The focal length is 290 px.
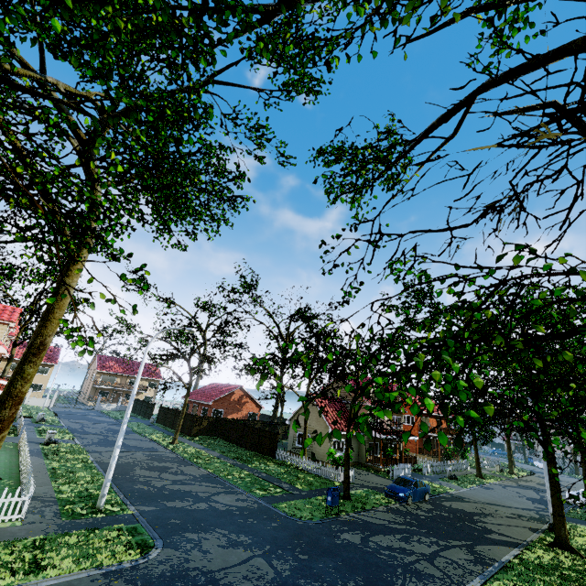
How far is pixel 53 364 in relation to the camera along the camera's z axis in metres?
55.6

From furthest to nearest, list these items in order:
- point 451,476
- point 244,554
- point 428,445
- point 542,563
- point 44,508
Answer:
1. point 451,476
2. point 542,563
3. point 44,508
4. point 244,554
5. point 428,445

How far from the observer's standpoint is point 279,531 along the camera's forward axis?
537 inches

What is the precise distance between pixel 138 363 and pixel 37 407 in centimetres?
2631

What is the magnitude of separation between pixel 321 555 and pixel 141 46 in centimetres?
1954

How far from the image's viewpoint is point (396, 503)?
2055 centimetres

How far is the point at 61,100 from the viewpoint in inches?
218

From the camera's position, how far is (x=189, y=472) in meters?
21.1

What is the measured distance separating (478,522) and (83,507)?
22.8 meters

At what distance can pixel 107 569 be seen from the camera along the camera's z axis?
9305mm

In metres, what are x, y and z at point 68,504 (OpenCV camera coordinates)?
(-10.18, 9.60, 13.27)

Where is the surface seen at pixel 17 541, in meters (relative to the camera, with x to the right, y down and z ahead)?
(-9.41, 8.50, 10.02)

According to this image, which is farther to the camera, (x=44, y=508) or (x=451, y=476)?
(x=451, y=476)

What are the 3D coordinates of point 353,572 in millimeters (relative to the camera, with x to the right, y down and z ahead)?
(2294, 10539, 11039)

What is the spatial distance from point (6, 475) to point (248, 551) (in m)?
14.0

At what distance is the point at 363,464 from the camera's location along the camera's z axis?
31109 millimetres

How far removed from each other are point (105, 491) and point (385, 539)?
13530 millimetres

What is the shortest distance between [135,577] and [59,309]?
13361 millimetres

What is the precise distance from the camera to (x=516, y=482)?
120 ft

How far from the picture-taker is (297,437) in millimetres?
32469

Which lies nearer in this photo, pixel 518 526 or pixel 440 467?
pixel 518 526

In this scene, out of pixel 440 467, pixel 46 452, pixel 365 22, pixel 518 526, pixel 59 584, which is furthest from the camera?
pixel 440 467

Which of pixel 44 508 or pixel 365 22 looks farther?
pixel 44 508
